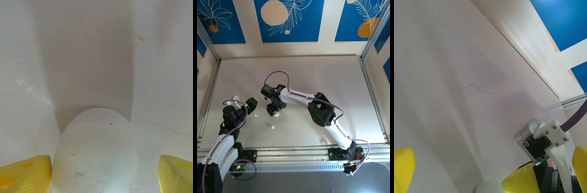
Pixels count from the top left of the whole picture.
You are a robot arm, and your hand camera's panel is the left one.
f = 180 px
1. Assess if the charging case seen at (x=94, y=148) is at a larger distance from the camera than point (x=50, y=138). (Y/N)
N
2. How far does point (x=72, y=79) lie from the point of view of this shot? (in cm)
approx. 10 cm
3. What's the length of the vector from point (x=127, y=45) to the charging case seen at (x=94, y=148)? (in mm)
approx. 52 mm
